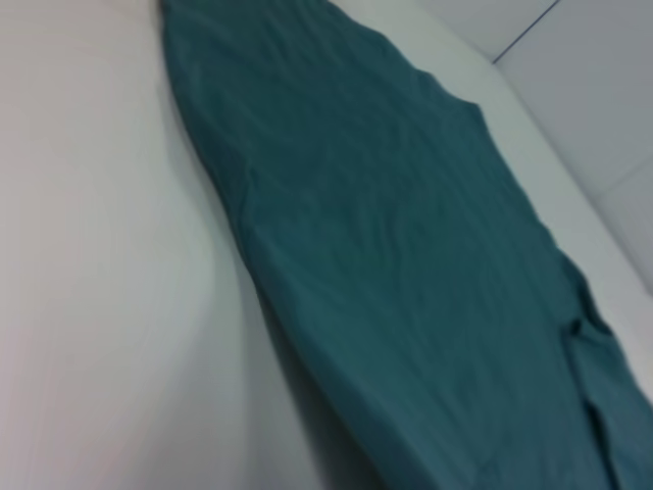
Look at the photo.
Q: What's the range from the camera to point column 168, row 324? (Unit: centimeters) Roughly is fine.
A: Around 26 centimetres
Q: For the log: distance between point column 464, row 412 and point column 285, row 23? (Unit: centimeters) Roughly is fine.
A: Around 39 centimetres
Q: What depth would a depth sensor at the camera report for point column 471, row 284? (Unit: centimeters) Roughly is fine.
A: Around 49 centimetres
